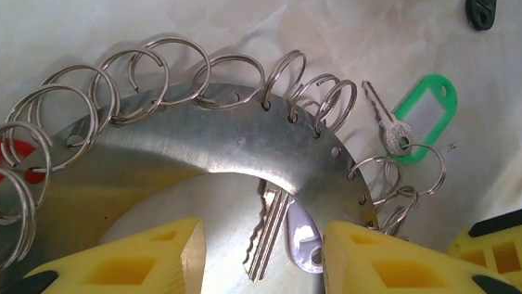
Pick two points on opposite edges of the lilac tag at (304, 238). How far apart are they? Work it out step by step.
Actual size ≈ 2.4 cm
Edges: (301, 206), (308, 272)
Apparent size = √((308 − 301)² + (272 − 206)²) = 66 px
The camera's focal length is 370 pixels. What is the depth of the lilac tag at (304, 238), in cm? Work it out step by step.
Depth = focal length × actual size / apparent size = 370 × 2.4 / 66 = 13.5 cm
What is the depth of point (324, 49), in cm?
14.0
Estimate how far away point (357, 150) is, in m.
0.145
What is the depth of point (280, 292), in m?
0.127
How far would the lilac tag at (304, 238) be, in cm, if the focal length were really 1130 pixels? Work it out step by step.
Depth = focal length × actual size / apparent size = 1130 × 2.4 / 66 = 41.1 cm
